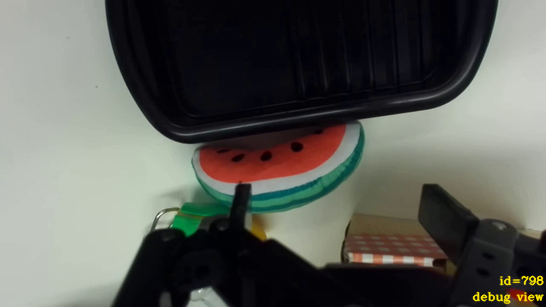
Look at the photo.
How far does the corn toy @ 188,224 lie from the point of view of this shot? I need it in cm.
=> Approximately 24.9 centimetres.
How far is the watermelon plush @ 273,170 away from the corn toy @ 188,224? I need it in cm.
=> Approximately 8.9 centimetres.
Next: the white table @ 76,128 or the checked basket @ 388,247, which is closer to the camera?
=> The checked basket.
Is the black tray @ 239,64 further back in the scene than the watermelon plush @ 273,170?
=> Yep.
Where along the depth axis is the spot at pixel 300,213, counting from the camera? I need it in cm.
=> Approximately 27.6 centimetres.
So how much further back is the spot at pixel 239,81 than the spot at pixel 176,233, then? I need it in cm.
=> Approximately 13.9 centimetres.
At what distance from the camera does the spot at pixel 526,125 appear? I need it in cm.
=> Approximately 23.8 centimetres.
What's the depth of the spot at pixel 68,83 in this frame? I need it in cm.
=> Approximately 26.9 centimetres.
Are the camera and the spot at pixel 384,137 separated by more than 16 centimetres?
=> Yep.
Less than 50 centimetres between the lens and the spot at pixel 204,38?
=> Yep.
